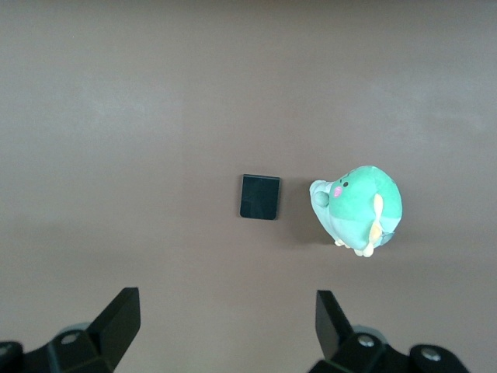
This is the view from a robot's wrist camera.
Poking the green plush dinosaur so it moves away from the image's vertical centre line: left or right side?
Left.

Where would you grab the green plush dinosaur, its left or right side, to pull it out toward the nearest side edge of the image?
Right.

